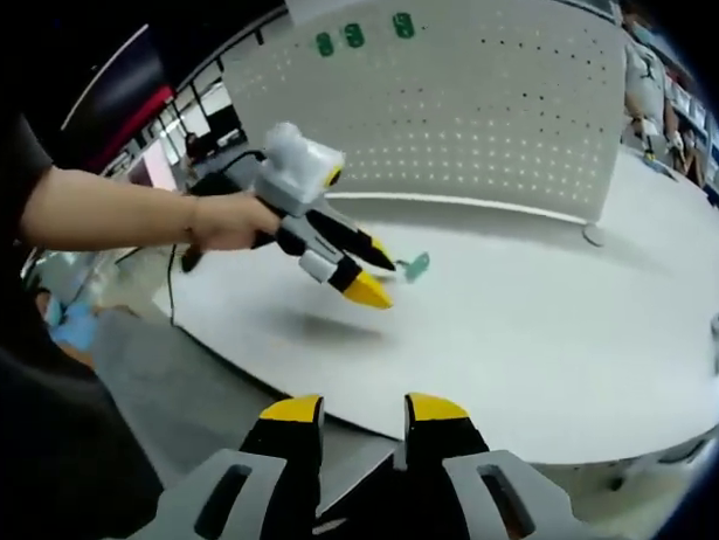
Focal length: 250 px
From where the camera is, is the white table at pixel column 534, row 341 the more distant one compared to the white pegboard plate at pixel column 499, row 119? no
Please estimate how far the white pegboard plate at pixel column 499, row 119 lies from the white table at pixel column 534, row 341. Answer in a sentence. The white table at pixel column 534, row 341 lies at a distance from the white pegboard plate at pixel column 499, row 119 of about 30.1 centimeters.
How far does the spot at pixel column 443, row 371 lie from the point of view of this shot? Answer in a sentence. The distance between the lens and the spot at pixel column 443, row 371 is 22.7 centimeters.
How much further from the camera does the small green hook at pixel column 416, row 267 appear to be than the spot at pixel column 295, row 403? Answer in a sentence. How much farther the small green hook at pixel column 416, row 267 is than the spot at pixel column 295, row 403 from the camera: 22.6 centimeters.
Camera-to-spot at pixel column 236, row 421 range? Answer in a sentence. From the viewpoint of this photo, the spot at pixel column 236, row 421 is 23.9 centimeters away.
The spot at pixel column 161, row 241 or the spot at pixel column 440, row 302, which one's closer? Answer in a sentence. Looking at the spot at pixel column 440, row 302 and the spot at pixel column 161, row 241, the camera sits closer to the spot at pixel column 161, row 241.
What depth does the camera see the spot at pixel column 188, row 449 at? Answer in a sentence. From the lens, the spot at pixel column 188, row 449 is about 21.3 centimeters away.
